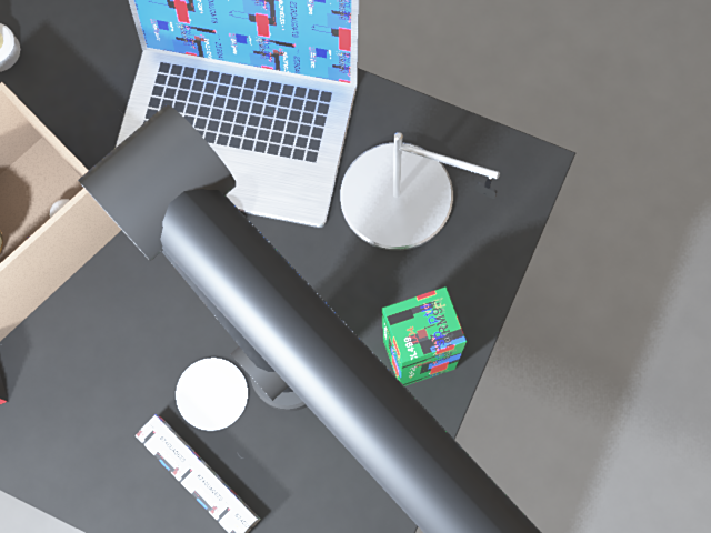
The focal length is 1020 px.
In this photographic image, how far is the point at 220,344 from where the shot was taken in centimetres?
140.7

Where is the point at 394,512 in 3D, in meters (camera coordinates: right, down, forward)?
(0.052, 0.325, 1.343)

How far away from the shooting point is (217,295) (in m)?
0.708

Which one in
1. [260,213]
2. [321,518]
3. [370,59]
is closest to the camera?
[321,518]

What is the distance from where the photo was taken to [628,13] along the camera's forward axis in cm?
235.2

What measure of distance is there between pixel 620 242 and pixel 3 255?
1326 millimetres

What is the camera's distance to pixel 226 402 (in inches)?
54.42

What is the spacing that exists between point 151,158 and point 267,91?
0.810m

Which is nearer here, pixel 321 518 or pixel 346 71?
pixel 321 518

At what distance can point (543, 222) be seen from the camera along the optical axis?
4.719 feet

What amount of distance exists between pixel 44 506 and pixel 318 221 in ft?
1.774

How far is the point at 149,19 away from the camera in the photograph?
4.727 ft

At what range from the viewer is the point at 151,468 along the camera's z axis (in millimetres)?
1367

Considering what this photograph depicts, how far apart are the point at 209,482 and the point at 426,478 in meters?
0.693

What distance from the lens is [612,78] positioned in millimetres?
2313

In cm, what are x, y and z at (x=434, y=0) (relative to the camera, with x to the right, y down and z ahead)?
(18.5, -62.0, 237.6)
